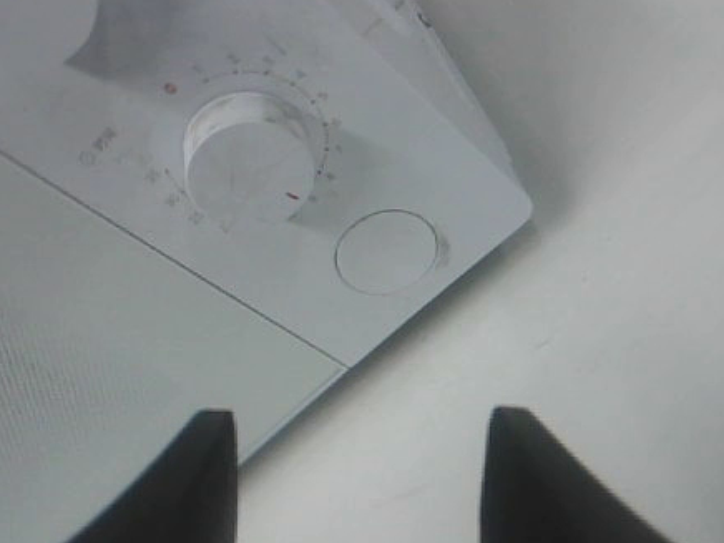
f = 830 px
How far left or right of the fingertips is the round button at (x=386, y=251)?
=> Right by 1.3 centimeters.
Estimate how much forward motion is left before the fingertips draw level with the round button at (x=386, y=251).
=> About 15.9 centimeters.
